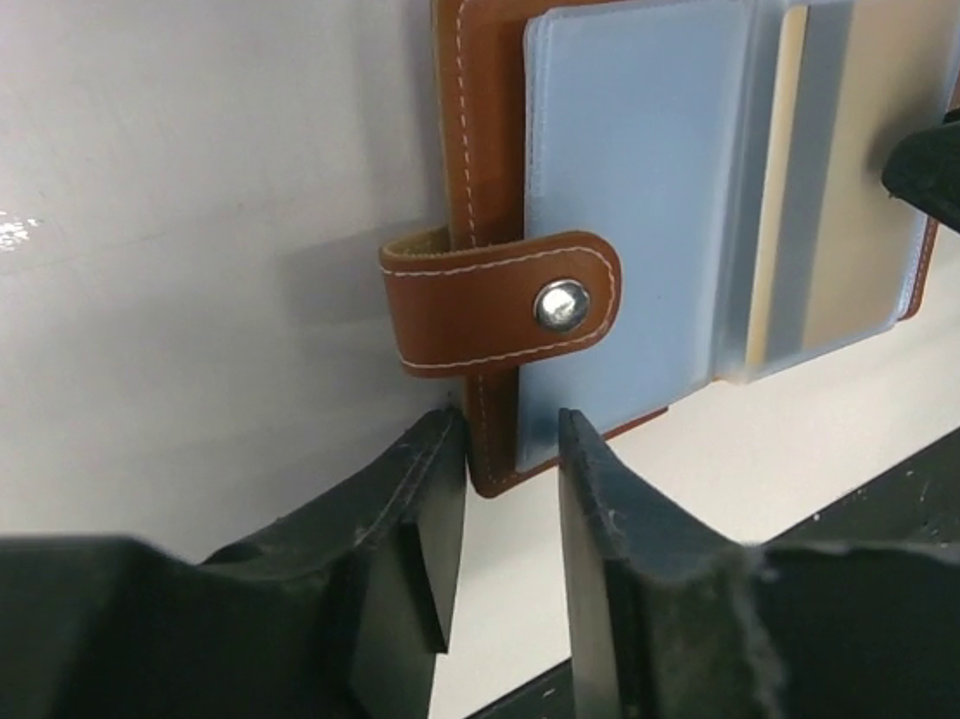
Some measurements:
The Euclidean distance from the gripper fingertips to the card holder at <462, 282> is 51mm.
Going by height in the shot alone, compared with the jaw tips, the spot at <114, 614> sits lower.
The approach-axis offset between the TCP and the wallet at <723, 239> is 33mm.
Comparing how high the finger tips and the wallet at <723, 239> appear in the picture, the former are lower.
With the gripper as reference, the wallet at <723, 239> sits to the right.
